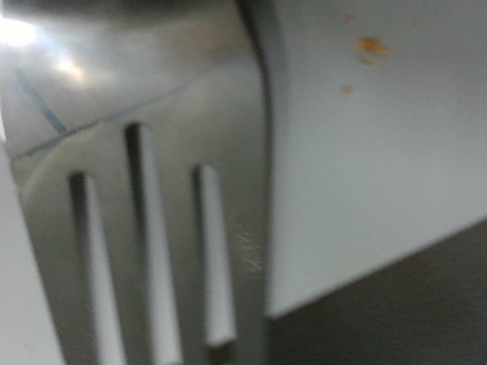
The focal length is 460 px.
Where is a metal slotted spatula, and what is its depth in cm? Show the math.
Location: (134, 99)
Edges: (17, 182), (267, 182)
Span in the image = 267 - 17 = 250 px
Actual span ≈ 4.2 cm
Distance from the camera = focal length · actual span / span in the image = 460 · 4.2 / 250 = 7.7 cm
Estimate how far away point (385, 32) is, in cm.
7.5
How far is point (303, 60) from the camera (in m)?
0.076
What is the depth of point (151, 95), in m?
0.074
